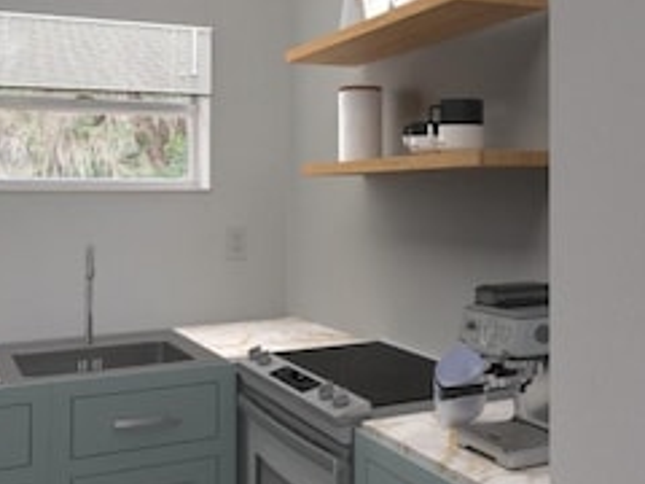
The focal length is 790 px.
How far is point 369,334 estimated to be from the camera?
273 centimetres

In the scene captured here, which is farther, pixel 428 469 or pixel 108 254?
pixel 108 254

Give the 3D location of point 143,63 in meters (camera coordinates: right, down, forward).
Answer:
(-0.67, -0.68, 2.91)

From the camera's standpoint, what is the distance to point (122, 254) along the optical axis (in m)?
2.92

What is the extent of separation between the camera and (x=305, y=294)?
312 centimetres

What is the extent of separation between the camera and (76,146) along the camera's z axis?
288 cm

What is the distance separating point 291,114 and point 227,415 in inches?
50.0

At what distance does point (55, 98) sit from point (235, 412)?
4.21 ft

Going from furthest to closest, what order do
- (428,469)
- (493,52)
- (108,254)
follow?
1. (108,254)
2. (493,52)
3. (428,469)

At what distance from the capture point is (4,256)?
2746 millimetres

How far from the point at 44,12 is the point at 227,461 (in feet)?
5.39

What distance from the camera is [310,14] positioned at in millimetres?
3019

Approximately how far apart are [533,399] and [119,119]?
1877 millimetres

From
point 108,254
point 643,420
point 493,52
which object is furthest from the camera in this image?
point 108,254

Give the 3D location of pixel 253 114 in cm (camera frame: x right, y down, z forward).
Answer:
(-27, -51, 310)

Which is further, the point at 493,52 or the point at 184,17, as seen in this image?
the point at 184,17

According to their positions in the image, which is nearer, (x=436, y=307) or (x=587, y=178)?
(x=587, y=178)

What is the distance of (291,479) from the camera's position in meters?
2.10

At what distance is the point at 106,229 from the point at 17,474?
0.96 metres

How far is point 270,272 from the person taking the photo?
3.20 m

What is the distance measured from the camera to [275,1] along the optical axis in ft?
10.2

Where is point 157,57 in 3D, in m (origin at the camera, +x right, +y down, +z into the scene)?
(-0.63, -0.70, 2.93)

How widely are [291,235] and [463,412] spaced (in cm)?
157
